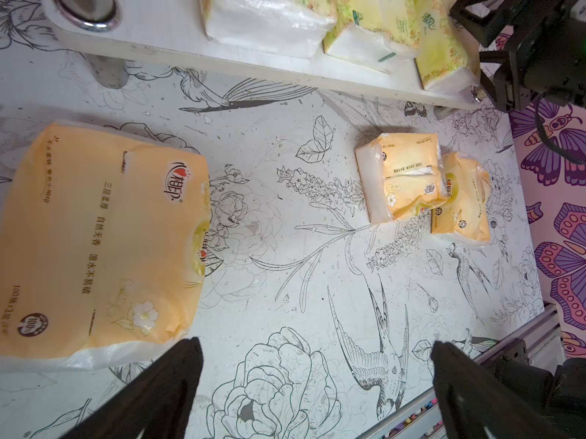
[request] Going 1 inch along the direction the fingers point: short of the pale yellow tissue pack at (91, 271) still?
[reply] Yes
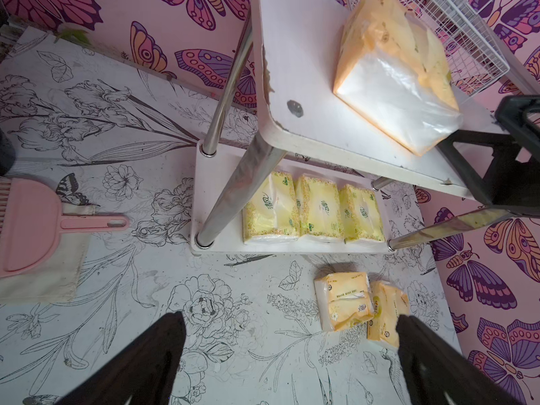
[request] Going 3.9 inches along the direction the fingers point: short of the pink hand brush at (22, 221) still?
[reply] Yes
